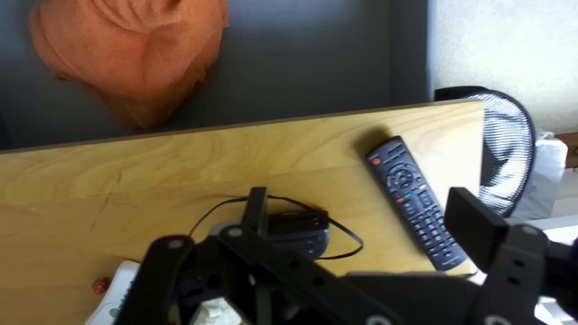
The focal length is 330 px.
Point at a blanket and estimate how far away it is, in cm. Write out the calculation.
Pixel: (135, 54)
Edge pixels: (46, 64), (212, 64)
Span in the image = 212 − 46 = 166 px
Real span ≈ 25.7 cm
Distance from the camera = focal length × real span / span in the image = 330 × 25.7 / 166 = 51.1 cm
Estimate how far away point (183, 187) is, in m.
0.431
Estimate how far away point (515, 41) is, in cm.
122.6
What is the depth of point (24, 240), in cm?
44.0
